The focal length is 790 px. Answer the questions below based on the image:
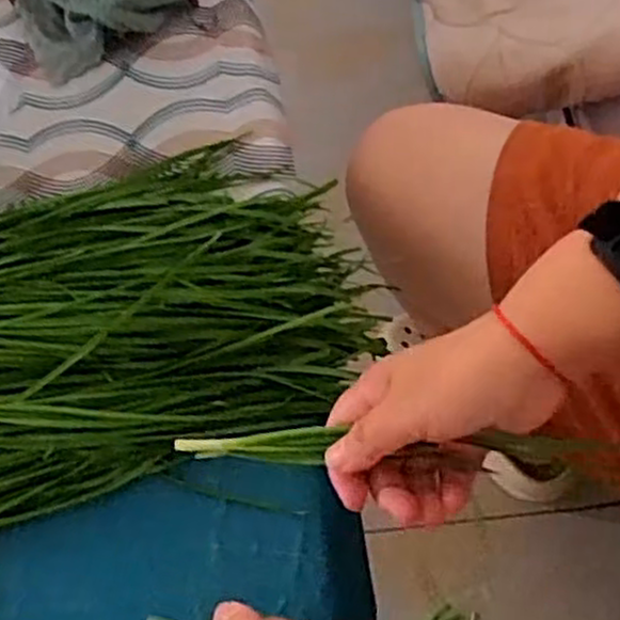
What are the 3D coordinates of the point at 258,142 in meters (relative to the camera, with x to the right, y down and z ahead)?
(-0.035, -0.116, 0.542)

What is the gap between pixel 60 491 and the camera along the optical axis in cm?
46.0

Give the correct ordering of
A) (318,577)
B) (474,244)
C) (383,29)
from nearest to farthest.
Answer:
1. (318,577)
2. (474,244)
3. (383,29)

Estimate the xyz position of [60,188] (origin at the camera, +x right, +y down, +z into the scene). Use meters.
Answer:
(-0.172, -0.084, 0.538)

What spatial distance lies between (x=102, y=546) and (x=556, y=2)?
527 mm

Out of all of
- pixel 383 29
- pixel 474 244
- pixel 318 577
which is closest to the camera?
pixel 318 577

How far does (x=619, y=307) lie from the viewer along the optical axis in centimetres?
35.0

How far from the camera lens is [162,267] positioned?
0.482 metres

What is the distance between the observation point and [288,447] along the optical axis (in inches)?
16.76

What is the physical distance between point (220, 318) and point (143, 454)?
9.0 cm

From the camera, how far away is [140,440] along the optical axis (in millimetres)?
460

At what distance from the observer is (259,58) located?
57.3 cm

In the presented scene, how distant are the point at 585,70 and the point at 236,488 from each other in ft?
1.392

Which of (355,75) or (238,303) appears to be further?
(355,75)

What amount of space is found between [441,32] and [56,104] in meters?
0.340

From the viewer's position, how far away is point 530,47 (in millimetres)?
619

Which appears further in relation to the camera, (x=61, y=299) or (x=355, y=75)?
(x=355, y=75)

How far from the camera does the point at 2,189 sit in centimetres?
54.0

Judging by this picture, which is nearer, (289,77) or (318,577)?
(318,577)

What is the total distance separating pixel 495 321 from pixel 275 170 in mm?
220

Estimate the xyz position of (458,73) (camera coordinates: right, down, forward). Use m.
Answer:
(0.121, -0.193, 0.640)

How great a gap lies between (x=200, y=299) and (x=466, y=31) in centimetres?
36.8

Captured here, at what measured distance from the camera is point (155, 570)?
1.488 ft
